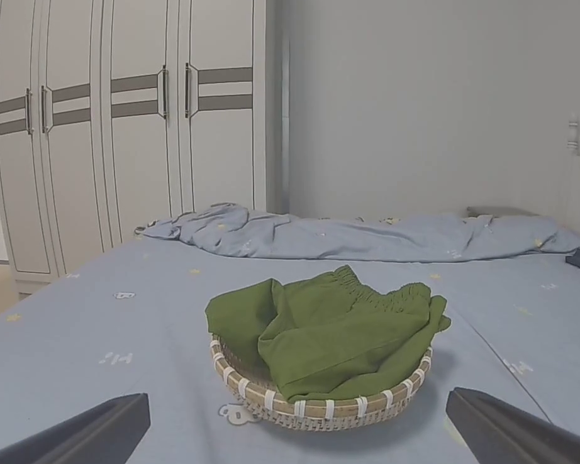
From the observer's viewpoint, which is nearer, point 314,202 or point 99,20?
point 99,20

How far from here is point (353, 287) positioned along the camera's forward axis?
47.1 cm

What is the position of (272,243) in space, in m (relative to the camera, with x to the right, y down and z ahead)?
(-0.051, 0.034, 0.969)

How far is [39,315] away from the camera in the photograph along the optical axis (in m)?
0.55

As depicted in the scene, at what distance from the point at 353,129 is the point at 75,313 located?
1.68m

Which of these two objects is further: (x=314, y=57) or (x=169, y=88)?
(x=314, y=57)

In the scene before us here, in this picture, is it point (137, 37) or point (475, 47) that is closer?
point (137, 37)

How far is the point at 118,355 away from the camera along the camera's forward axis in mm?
445

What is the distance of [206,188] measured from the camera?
4.762 ft

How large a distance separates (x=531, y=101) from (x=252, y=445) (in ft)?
7.55

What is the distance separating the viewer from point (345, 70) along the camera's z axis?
1762 millimetres

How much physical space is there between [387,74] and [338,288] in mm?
1709

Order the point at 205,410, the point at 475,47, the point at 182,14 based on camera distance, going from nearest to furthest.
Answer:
the point at 205,410 < the point at 182,14 < the point at 475,47

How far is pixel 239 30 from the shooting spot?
1277 mm

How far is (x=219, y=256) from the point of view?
3.057 feet

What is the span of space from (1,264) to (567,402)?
3430mm

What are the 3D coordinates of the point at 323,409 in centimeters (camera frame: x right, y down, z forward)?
(2.8, 15.4, 25.9)

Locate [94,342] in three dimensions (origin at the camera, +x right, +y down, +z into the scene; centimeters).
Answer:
(-32.5, 18.2, 47.4)

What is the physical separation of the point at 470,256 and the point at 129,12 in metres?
1.73

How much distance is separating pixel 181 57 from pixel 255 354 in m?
1.40

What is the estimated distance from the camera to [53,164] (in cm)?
144.0

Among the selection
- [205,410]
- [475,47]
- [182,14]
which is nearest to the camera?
[205,410]

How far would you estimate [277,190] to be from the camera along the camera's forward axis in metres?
1.95
